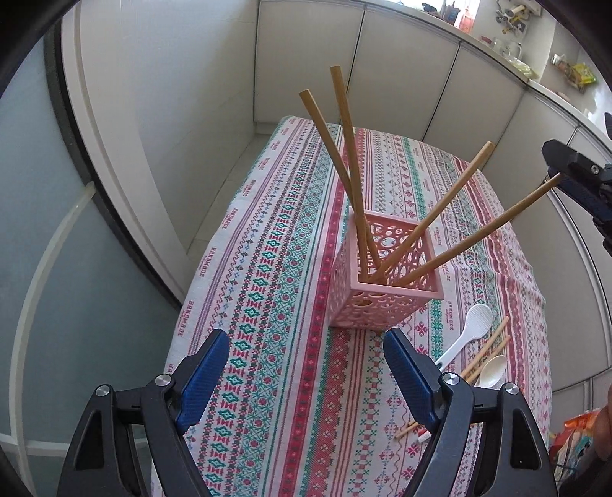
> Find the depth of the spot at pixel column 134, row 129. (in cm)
In camera coordinates, the spot at pixel column 134, row 129 has a depth of 17.7 cm.
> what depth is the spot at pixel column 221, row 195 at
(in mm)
The estimated depth of the spot at pixel column 221, row 195 from the camera is 773 mm.
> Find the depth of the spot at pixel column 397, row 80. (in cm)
The distance between the lens and the spot at pixel column 397, row 80 is 68.4 cm.
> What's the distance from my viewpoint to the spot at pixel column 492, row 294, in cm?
Relative to the camera, the spot at pixel column 492, row 294 sits at a depth of 29.3 cm.
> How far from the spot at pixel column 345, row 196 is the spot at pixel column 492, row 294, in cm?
The Euclidean distance from the spot at pixel column 492, row 294 to the spot at pixel column 345, row 196 measures 29.2 cm.
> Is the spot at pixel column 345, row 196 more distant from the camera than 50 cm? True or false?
false
